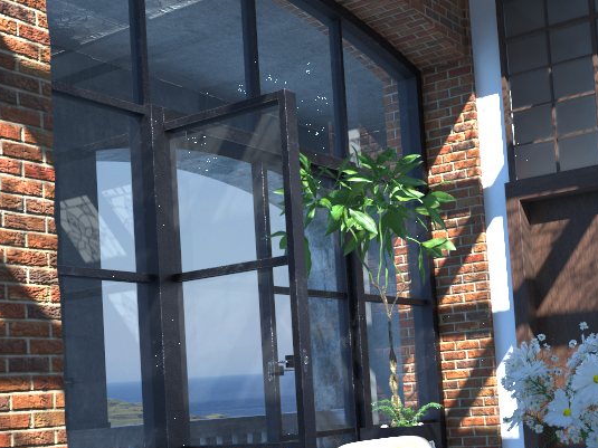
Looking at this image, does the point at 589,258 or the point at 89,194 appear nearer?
the point at 89,194

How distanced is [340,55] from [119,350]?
2705mm

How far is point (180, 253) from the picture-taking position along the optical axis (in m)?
4.90

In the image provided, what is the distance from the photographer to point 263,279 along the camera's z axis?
456cm

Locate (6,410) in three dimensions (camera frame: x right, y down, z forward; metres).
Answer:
(-1.03, 0.66, 3.54)

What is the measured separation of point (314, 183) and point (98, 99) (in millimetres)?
1183

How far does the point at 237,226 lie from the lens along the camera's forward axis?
4690 millimetres

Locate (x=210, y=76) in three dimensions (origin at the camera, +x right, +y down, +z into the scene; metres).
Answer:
(-0.47, -0.78, 5.47)

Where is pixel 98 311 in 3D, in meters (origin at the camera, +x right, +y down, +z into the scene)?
(-0.91, 0.40, 4.57)

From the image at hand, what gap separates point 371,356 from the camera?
247 inches

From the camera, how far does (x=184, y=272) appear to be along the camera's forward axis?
4.87 m

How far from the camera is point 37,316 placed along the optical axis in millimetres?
3715

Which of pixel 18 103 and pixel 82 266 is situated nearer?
pixel 18 103

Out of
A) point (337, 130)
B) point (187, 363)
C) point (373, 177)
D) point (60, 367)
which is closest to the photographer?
point (60, 367)

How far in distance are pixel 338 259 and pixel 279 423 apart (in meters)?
1.90

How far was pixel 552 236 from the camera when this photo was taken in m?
6.55

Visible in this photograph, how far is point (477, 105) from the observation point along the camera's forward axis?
22.8ft

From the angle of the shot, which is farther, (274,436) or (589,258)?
(589,258)

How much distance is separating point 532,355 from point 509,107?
5.65m

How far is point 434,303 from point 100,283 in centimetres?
293

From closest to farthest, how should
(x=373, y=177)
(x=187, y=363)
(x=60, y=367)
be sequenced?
(x=60, y=367)
(x=187, y=363)
(x=373, y=177)

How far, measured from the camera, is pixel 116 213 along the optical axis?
15.6 ft

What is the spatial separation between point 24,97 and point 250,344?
148 centimetres
